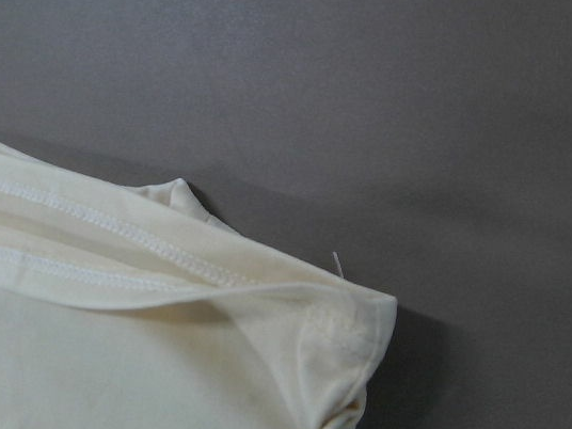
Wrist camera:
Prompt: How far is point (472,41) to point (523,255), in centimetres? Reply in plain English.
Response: The 3D distance between point (472,41) and point (523,255) comes to 7.5 cm.

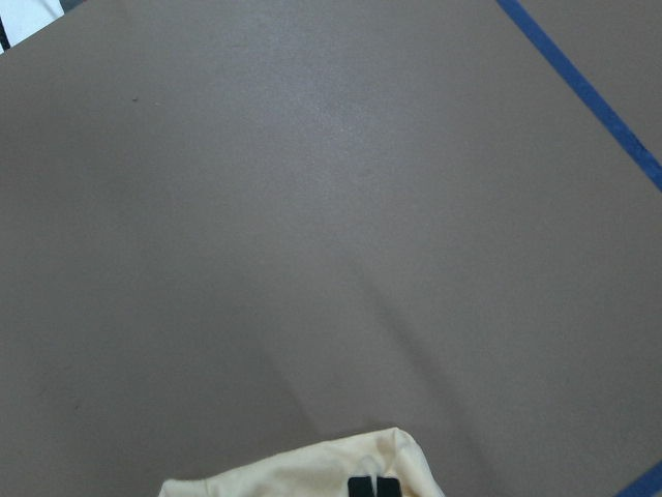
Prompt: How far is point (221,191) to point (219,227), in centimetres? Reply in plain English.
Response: The 3D distance between point (221,191) and point (219,227) comes to 2.1 cm.

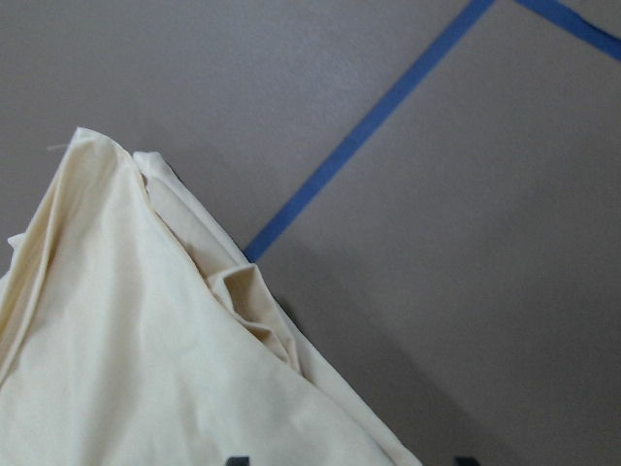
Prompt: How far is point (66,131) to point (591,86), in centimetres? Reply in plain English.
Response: The 3D distance between point (66,131) and point (591,86) comes to 31.1 cm.

